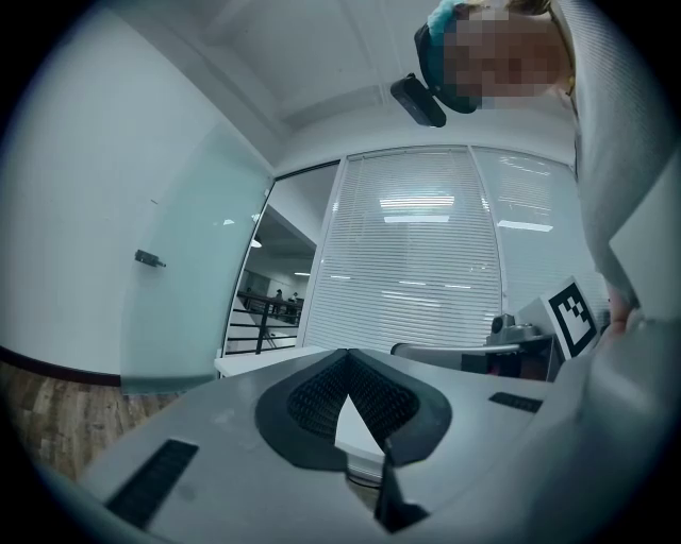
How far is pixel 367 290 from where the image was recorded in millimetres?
898

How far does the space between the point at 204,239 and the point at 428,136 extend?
2.05 meters

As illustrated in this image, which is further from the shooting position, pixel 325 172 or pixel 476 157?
pixel 325 172

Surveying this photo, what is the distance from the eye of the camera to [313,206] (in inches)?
107.54

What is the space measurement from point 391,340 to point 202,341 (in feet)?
4.96

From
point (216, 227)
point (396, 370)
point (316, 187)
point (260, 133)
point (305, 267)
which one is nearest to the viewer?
point (396, 370)

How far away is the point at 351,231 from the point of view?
1057mm

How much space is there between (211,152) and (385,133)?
157.3cm

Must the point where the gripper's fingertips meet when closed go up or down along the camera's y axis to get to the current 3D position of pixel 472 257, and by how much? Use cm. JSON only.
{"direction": "up", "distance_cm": 12.9}

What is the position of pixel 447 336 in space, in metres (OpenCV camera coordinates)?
(0.511, 0.316, 0.678)

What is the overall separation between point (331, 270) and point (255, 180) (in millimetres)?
1339

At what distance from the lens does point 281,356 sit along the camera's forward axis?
0.57 meters

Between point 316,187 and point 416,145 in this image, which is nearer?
point 416,145

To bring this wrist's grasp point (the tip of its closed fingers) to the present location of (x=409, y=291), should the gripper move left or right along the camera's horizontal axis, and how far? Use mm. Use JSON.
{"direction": "right", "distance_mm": 343}

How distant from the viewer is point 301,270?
340.5 cm

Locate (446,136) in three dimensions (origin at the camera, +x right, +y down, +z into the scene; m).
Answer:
(0.865, -1.132, 0.971)

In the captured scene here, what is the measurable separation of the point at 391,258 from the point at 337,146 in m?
1.33

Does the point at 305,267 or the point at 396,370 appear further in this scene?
the point at 305,267

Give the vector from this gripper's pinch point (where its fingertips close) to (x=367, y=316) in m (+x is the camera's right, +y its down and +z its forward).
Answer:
(0.127, 0.188, 0.743)

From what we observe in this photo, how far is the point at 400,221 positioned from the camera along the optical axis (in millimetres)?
953

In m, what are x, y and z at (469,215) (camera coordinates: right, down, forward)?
(0.761, -0.340, 0.793)

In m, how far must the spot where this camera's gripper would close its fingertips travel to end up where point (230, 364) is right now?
0.47

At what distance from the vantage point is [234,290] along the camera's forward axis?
1.37 meters

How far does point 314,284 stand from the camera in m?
1.02

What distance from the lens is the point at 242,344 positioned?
1.74 metres

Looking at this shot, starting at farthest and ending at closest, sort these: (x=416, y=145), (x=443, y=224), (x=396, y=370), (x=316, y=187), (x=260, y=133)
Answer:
(x=316, y=187)
(x=260, y=133)
(x=416, y=145)
(x=443, y=224)
(x=396, y=370)

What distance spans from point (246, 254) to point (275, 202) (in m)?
0.91
